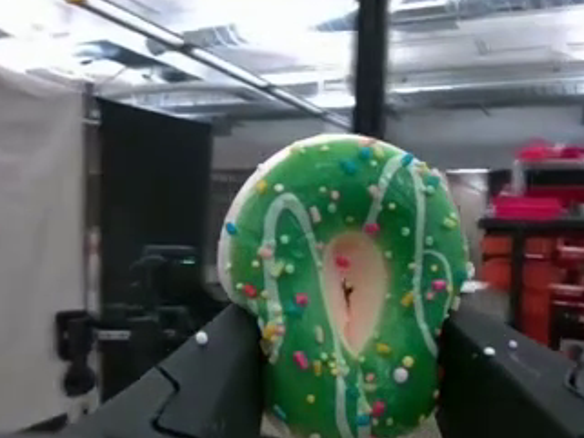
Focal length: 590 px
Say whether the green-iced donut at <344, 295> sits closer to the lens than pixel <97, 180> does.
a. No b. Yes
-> b.
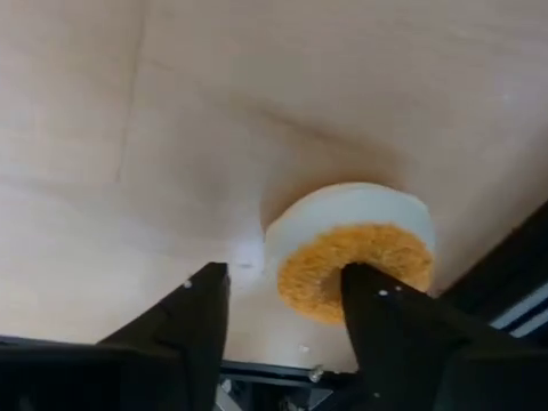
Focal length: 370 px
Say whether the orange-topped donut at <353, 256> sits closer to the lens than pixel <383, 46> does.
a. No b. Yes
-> a.
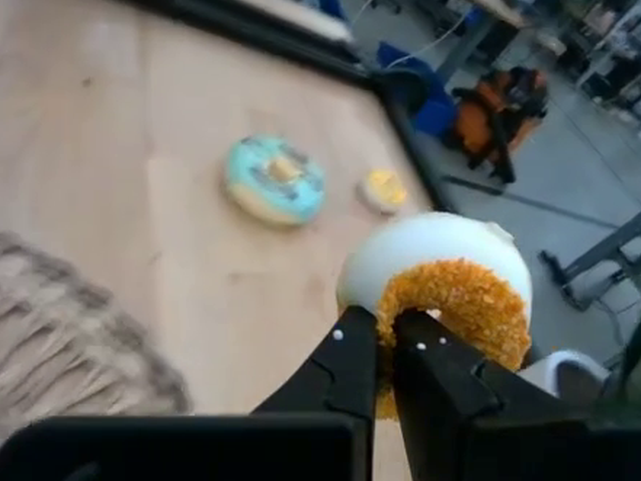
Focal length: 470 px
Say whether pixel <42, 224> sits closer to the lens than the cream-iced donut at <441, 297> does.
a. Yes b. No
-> b.
